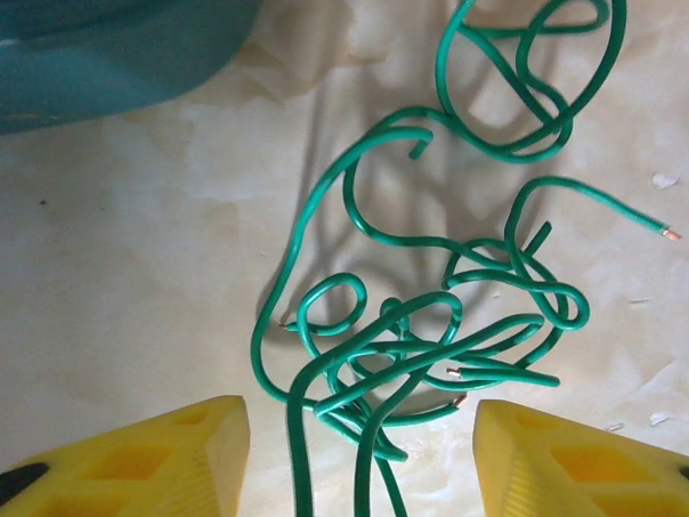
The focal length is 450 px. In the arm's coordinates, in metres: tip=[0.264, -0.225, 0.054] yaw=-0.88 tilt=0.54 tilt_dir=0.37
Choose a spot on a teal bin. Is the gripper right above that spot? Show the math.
Teal bin: pixel (114, 48)
Where the gripper would land: (338, 384)
Gap right in the picture ~ -0.046 m
Gap up in the picture ~ 0.068 m
Picture right, in the arm's axes = (cos(yaw), sin(yaw)) = (cos(-0.88), sin(-0.88)) = (0.637, -0.771)
Picture up, in the arm's axes = (-sin(yaw), cos(yaw)) = (0.771, 0.637)
Move = gap right * picture right + gap up * picture up = -0.046 * (0.637, -0.771) + 0.068 * (0.771, 0.637) = (0.023, 0.079) m
Target = tip + move = (0.264, -0.225) + (0.023, 0.079) = (0.287, -0.146) m
Length of the move = sqrt(0.023**2 + 0.079**2) = 0.082 m
Lined up (within 0.02 m)? 0.082 >= 0.02, so no
